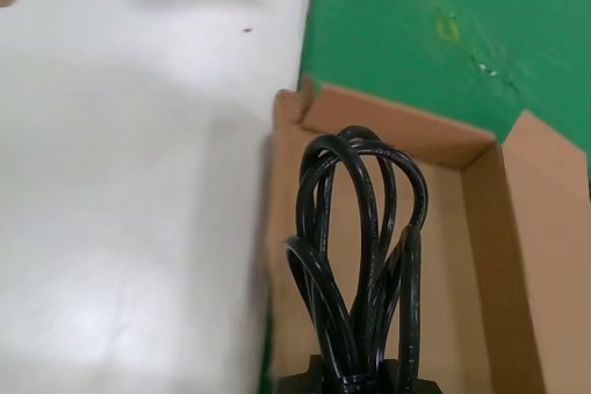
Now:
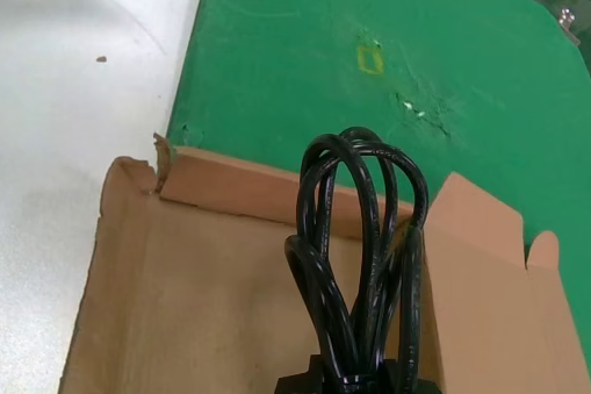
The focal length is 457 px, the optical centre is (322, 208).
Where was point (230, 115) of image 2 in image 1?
[343, 70]
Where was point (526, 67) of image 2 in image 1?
[588, 35]
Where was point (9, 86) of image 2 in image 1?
[191, 49]
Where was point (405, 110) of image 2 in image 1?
[480, 70]
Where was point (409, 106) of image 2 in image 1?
[483, 66]
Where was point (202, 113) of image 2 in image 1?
[323, 68]
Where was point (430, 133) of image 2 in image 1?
[502, 88]
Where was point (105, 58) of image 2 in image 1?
[249, 29]
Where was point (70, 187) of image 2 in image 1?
[237, 119]
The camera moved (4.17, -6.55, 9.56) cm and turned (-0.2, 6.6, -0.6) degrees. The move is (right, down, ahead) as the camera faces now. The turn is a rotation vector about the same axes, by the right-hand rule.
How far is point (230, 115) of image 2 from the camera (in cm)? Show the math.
In image 1: (343, 70)
Lens distortion: small
With the camera's turn undone = (343, 70) rotated by (0.2, -6.6, 0.6) degrees = (292, 68)
Disparity in x = 292 - 230 = 62 px
Pixels from centre = 292 - 322 = -30 px
Depth = (focal length * move right - pixels from centre * move ahead) / disparity = (457 * 4.17 - (-30) * 9.56) / 62 = (1905.69 - (-286.8)) / 62 = 2192.49 / 62 = 35.4 cm
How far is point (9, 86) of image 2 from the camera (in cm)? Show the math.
In image 1: (191, 49)
Lens distortion: small
With the camera's turn undone = (191, 49) rotated by (0.2, -6.6, 0.6) degrees = (133, 39)
Disparity in x = 133 - 9 = 124 px
Pixels from centre = 133 - 322 = -189 px
Depth = (focal length * move right - pixels from centre * move ahead) / disparity = (457 * 4.17 - (-189) * 9.56) / 124 = (1905.69 - (-1806.84)) / 124 = 3712.53 / 124 = 29.9 cm
